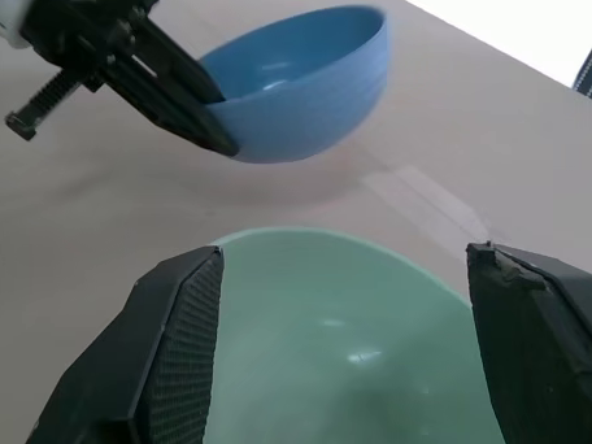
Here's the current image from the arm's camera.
What is the depth value of the point at (288, 153)? Answer in mm. No need to be exact.
The point at (288, 153) sits 281 mm from the camera.
What is the depth value of the point at (308, 139)? Answer in mm. No need to be exact.
The point at (308, 139) sits 270 mm from the camera.
What is the depth value of the point at (270, 426)? Answer in mm. No need to be exact.
The point at (270, 426) sits 212 mm from the camera.
What is the depth value of the point at (321, 99)? Answer in mm. No need to be exact.
The point at (321, 99) sits 249 mm from the camera.
What is the depth value of the point at (461, 51)? Answer in mm. No need to be exact.
The point at (461, 51) sits 720 mm from the camera.
What is the depth value of the point at (157, 44)? Answer in mm. No need to be exact.
The point at (157, 44) sits 246 mm from the camera.
Quick check: how far is the point at (343, 77) from the point at (270, 426)? Answer in mm. No need to be exact.
The distance separating the point at (343, 77) and the point at (270, 426) is roughly 161 mm.
